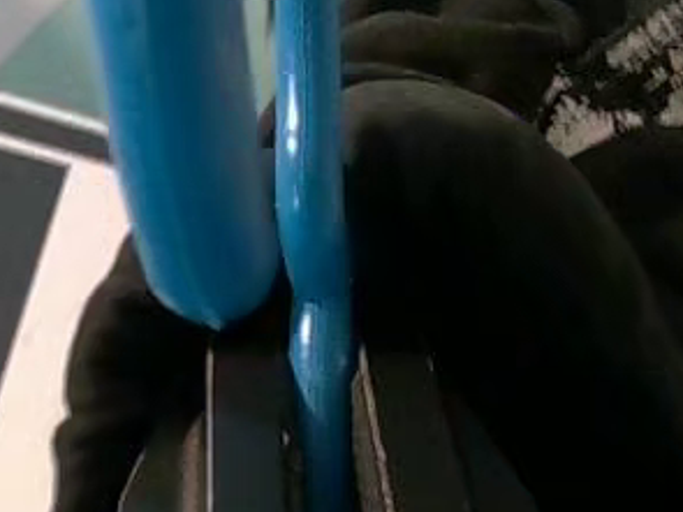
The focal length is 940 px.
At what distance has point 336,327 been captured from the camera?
0.267 ft

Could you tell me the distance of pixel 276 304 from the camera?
0.277ft

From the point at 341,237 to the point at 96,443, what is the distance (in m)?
0.03

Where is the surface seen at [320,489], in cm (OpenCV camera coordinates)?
(-0.2, 1.9, 7.8)

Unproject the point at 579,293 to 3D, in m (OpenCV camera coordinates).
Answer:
(0.023, 0.003, 0.096)

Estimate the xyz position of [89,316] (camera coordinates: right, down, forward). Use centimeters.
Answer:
(-3.1, 0.7, 11.3)

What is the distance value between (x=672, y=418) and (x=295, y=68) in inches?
2.18

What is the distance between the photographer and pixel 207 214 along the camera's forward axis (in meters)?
0.08

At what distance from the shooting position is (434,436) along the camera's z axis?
7.8 cm

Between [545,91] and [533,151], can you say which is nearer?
[533,151]

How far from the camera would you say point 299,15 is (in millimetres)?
76

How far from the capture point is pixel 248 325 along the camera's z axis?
84mm

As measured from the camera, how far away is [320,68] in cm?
7.7

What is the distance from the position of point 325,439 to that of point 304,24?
0.112 ft

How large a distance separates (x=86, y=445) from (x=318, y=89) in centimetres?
4.5

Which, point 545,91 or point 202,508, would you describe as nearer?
point 202,508

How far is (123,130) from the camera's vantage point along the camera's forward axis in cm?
8.0

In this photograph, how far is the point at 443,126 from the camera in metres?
0.09
